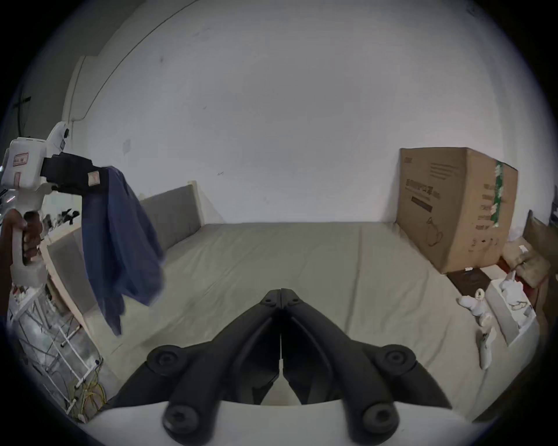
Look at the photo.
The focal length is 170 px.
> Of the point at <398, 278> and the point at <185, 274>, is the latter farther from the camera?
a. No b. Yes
b
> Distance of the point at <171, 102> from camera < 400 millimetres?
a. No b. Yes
a
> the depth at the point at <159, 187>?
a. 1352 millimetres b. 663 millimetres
a
